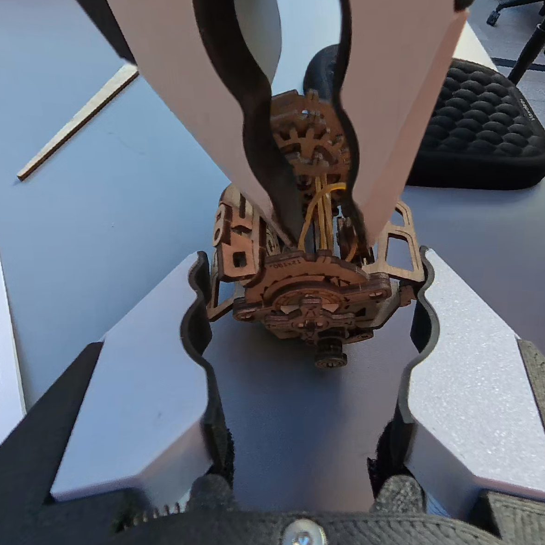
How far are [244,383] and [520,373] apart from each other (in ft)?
0.357

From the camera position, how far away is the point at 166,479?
0.067 meters

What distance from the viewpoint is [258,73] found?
93mm

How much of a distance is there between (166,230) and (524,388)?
0.541 feet

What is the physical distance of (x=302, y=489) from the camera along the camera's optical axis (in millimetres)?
139

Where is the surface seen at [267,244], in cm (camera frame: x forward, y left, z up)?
(12.0, 0.1, 0.9)

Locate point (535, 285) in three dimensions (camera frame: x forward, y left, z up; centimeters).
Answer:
(20.7, -15.9, -0.8)

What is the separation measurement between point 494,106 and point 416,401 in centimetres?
28.3

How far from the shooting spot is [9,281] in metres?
0.168

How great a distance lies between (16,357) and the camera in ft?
0.500

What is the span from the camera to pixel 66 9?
26.8 cm

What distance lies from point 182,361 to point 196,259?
0.155ft

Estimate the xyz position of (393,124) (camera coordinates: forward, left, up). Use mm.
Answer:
(78, -27, 32)

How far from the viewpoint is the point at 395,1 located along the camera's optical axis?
6.4cm

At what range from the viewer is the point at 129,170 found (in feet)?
0.681

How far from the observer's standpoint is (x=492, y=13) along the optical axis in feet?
6.757
